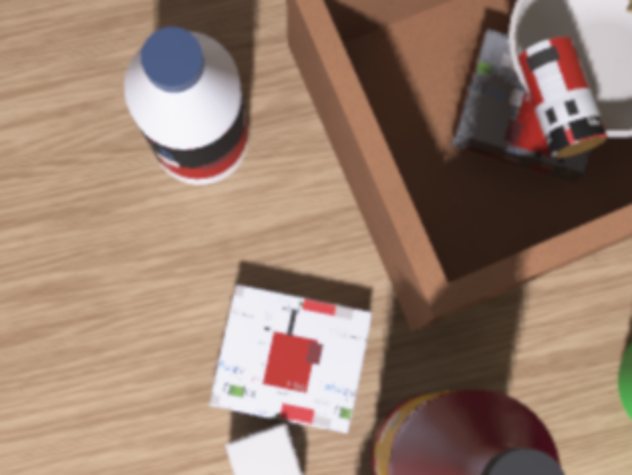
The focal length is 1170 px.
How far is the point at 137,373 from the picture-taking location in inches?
28.19

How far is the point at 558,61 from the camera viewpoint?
2.103 ft

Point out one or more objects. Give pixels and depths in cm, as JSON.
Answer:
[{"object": "bottle", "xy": [469, 471], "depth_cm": 45.6}]

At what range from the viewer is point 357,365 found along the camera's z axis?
0.694 metres

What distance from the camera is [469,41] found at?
0.746m

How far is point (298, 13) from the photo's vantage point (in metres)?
0.635

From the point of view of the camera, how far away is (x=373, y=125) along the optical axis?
617mm

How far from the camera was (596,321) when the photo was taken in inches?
28.53

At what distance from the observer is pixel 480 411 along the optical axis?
1.668 feet
